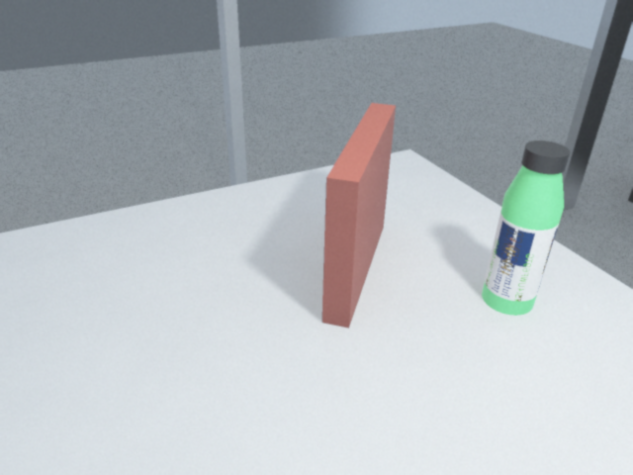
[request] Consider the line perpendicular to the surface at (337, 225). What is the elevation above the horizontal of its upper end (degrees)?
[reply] Around 0 deg
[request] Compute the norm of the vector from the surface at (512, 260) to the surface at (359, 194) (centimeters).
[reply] Around 14 cm
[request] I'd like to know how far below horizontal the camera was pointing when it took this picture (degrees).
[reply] Around 33 deg
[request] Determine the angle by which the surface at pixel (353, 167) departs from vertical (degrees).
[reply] Around 90 deg
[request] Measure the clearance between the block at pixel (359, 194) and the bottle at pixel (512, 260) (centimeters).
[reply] Around 10 cm
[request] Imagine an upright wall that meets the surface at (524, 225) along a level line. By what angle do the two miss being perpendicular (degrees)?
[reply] Around 89 deg
